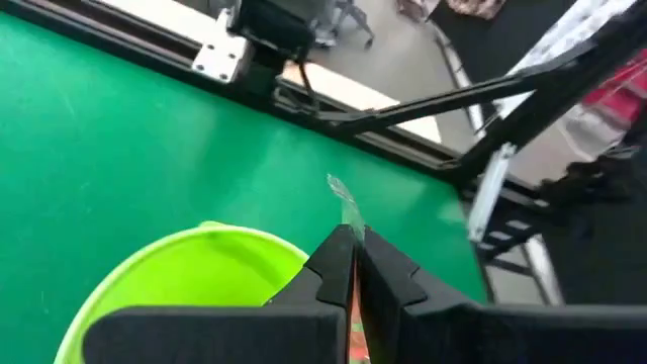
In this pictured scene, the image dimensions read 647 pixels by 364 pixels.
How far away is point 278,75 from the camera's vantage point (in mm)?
427

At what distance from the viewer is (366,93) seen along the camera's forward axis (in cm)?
58.5

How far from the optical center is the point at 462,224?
0.499 m

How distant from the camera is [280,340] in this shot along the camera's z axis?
0.117 feet

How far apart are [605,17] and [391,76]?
1.457m

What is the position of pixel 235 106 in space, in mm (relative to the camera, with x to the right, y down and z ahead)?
(-120, -104, 435)

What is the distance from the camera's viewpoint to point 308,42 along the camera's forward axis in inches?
14.87

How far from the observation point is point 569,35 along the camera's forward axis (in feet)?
7.766

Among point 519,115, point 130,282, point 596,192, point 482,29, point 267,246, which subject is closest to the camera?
point 130,282

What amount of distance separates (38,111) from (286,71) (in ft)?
0.992

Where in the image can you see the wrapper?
(344, 200)

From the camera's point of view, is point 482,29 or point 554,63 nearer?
point 554,63

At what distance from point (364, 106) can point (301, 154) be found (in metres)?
0.175

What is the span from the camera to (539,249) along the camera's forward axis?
0.654 m

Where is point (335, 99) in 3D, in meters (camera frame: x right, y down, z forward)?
(0.015, -0.133, 0.512)

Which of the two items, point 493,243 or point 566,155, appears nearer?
point 493,243

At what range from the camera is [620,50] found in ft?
1.212

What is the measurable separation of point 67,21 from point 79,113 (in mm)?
137
